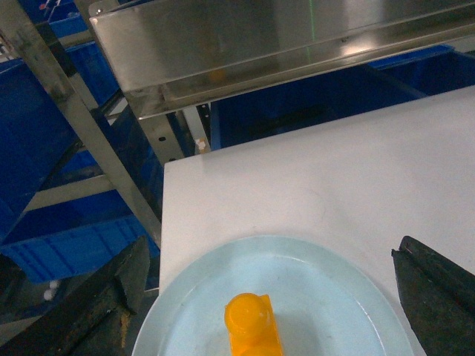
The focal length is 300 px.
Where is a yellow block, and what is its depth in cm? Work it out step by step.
Pixel: (253, 326)
Edges: (228, 331), (275, 322)
Size in pixels = √((275 - 228)² + (331 - 322)²) = 48 px
Actual size ≈ 2.9 cm
Distance = focal length × actual size / size in pixels = 300 × 2.9 / 48 = 18.1 cm
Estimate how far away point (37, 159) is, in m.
0.501
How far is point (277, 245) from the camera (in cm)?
25.6
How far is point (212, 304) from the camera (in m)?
0.238
